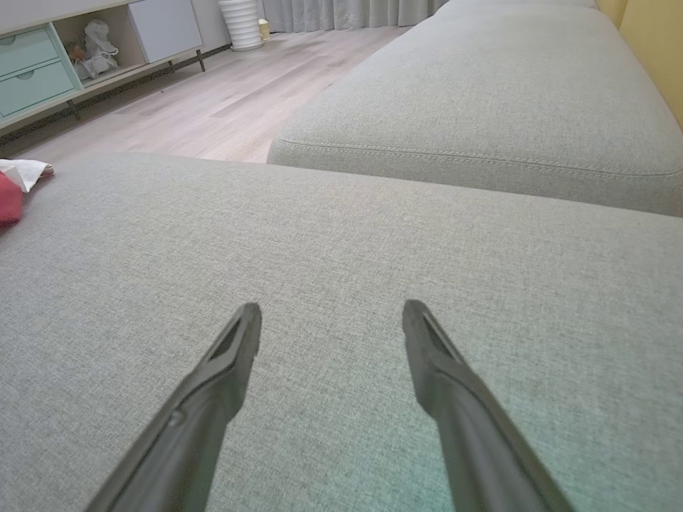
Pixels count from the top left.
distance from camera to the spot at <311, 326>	18 cm
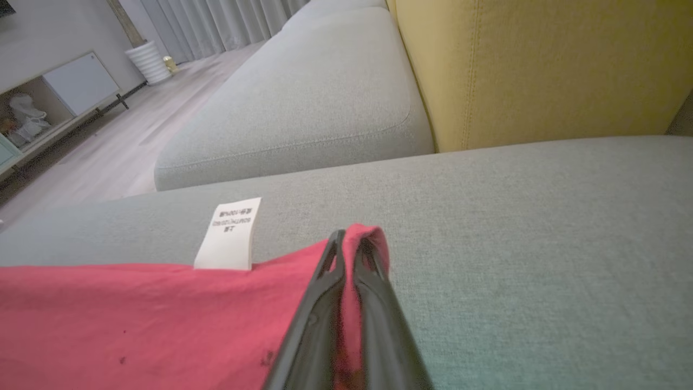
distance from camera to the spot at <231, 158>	48 cm
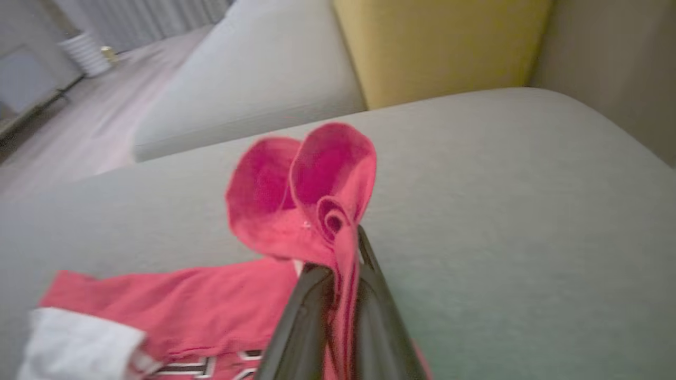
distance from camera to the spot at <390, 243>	24 cm
